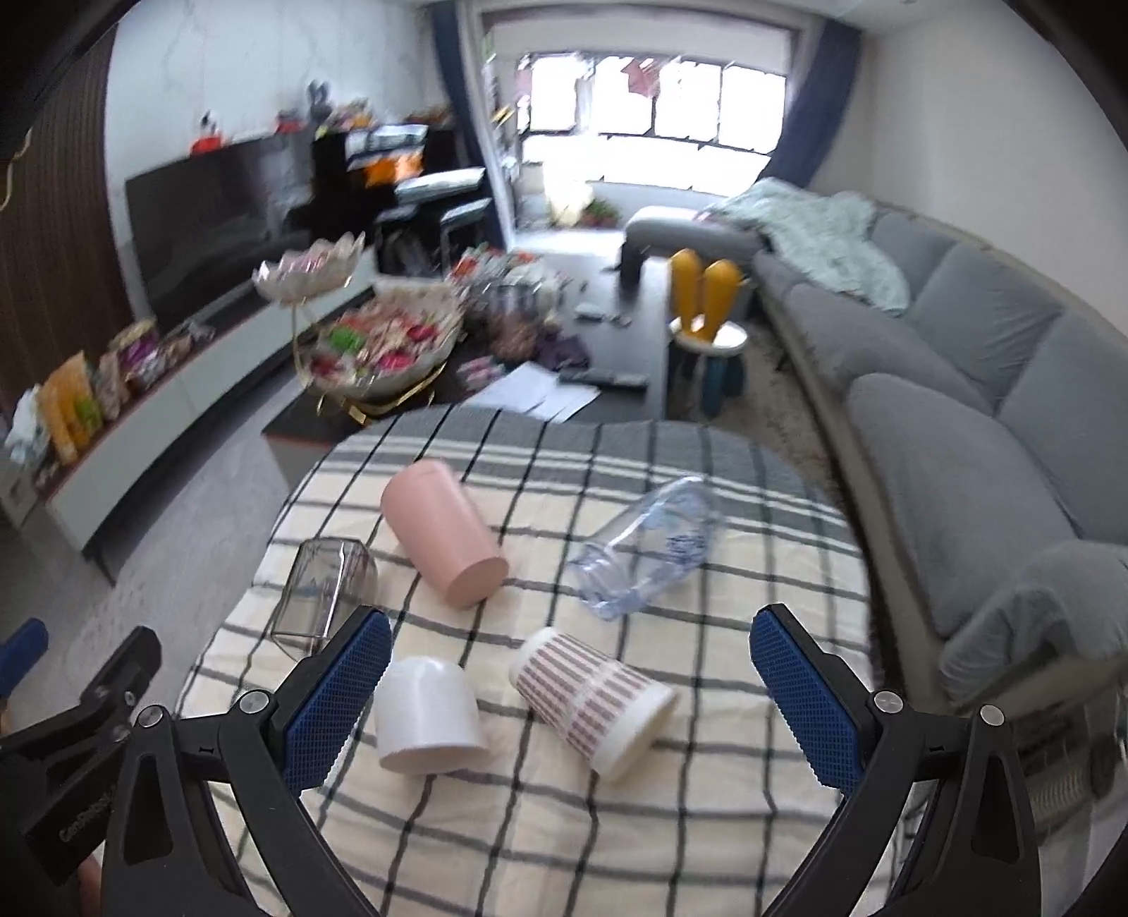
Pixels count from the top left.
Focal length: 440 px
Scanning the image from left to right, is the white cup near [428, 727] passed before the brown checked paper cup near [605, 708]? Format: JSON
=> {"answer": "yes"}
Suppose a sound pulse were emitted from the camera. Which would it hit later, the white cup near [428, 727] or the pink cup near [440, 530]? Format: JSON
=> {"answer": "the pink cup"}
